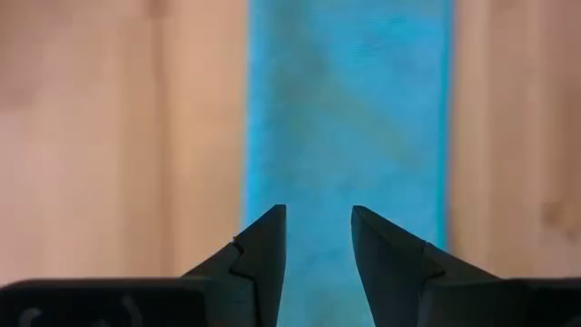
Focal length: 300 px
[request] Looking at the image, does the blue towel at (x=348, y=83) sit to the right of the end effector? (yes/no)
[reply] Yes.
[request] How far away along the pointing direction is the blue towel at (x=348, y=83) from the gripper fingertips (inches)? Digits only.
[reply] 5
